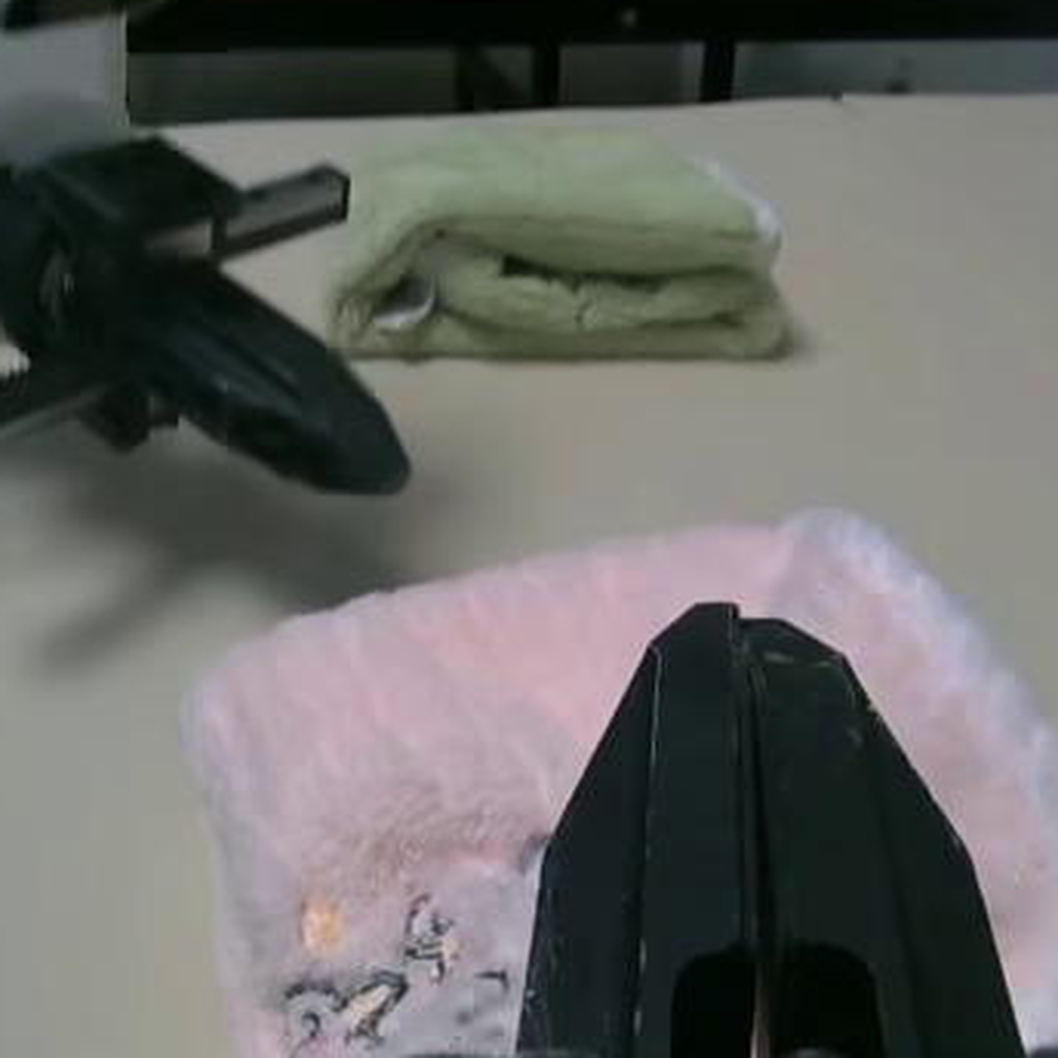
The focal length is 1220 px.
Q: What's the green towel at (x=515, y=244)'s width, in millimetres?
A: 154 mm
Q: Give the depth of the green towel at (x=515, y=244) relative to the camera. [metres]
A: 0.441 m
